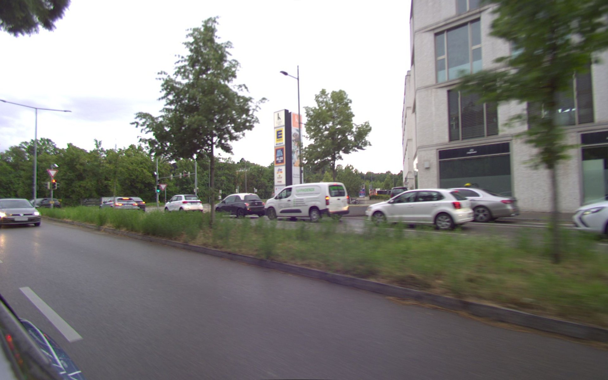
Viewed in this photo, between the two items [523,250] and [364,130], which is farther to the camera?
[364,130]

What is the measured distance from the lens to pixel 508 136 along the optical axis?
18068 mm

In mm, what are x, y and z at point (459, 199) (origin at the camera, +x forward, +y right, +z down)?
(10678, 5402, 361)

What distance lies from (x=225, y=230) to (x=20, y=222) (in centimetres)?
1489

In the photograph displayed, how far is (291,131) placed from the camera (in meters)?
32.2

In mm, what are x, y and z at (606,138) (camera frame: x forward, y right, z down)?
(15314, 14879, -2379)

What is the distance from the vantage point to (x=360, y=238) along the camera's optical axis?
7.52 m

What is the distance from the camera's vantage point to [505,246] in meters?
5.49

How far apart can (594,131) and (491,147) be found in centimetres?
443

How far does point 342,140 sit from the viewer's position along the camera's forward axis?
18143 millimetres

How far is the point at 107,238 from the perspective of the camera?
11.4 m

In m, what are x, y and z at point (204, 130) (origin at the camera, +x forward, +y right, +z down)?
(8.96, -2.70, -1.61)

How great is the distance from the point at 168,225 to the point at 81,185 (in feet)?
205

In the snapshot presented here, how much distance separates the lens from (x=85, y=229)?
15076 mm

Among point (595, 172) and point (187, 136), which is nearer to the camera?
point (187, 136)

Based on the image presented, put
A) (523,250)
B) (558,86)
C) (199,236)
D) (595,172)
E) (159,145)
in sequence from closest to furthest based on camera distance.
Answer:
(558,86)
(523,250)
(199,236)
(159,145)
(595,172)

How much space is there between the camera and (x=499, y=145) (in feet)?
60.3

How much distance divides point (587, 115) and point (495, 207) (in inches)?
355

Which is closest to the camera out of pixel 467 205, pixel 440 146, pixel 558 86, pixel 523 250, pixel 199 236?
pixel 558 86

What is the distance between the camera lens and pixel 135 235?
36.7 ft

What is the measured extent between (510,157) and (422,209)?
10599 millimetres

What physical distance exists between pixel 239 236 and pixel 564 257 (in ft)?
23.0

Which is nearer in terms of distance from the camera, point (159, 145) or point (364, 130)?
point (159, 145)
